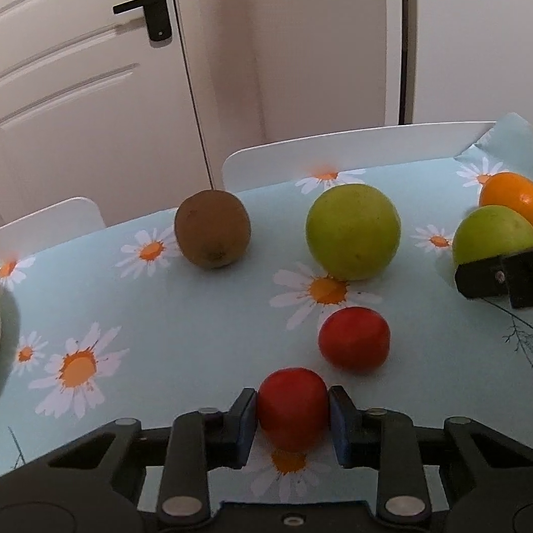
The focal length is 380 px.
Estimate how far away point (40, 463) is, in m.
0.067
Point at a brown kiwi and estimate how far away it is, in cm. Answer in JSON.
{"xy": [213, 224], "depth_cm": 22.4}
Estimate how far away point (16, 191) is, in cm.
94.4
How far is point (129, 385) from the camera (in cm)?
18.6
